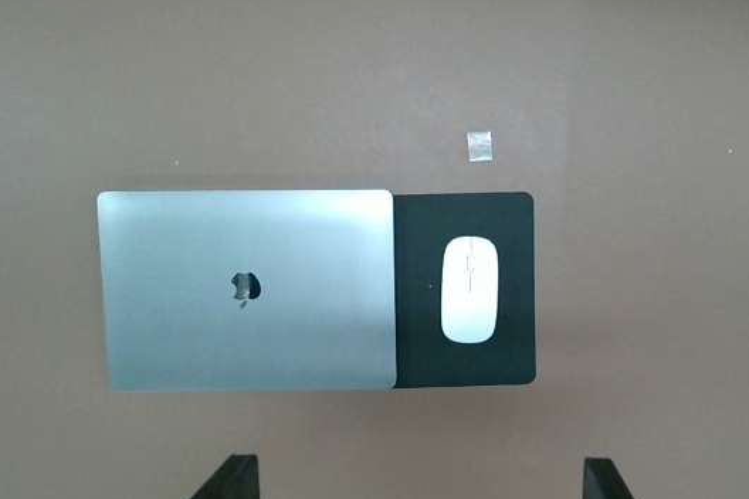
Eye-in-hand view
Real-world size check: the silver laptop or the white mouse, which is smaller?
The white mouse.

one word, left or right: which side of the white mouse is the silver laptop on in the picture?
Left.

